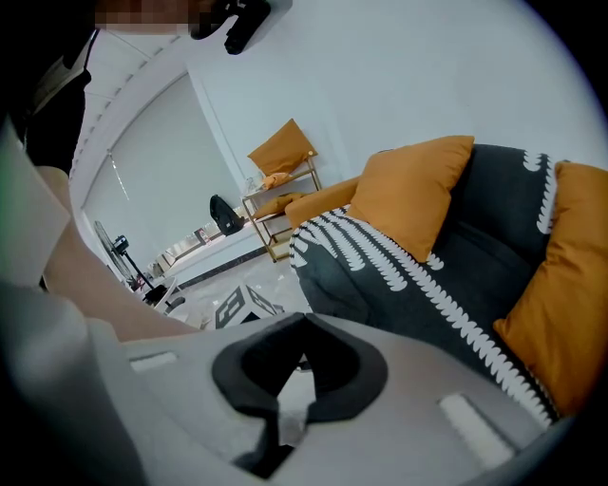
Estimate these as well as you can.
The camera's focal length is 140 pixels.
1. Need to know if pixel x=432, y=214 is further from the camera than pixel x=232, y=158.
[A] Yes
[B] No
B
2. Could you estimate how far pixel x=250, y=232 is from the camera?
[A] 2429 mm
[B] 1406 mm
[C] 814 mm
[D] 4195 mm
B
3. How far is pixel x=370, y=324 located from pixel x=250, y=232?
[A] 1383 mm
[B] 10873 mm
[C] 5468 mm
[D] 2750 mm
A
